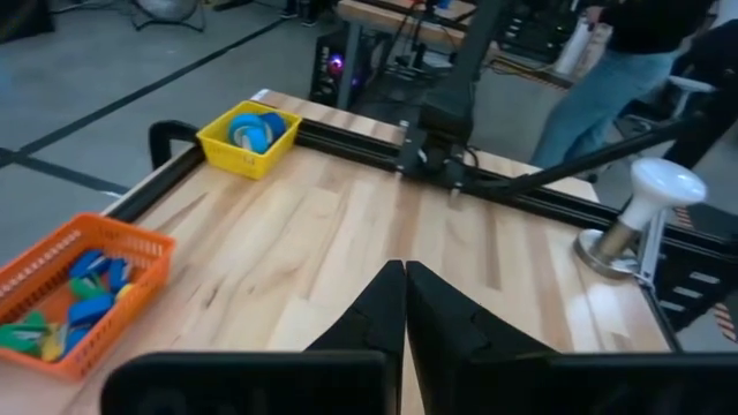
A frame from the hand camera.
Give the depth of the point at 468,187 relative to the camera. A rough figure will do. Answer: about 677 mm
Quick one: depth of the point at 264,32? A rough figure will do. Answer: about 3784 mm
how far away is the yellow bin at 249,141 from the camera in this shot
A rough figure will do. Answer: about 577 mm
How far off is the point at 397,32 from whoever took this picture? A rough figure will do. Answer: about 1746 mm
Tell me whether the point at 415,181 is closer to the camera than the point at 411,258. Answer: no
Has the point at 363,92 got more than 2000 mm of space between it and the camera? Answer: yes
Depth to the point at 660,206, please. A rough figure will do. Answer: about 520 mm
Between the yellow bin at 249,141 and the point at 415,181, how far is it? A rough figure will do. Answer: about 292 mm
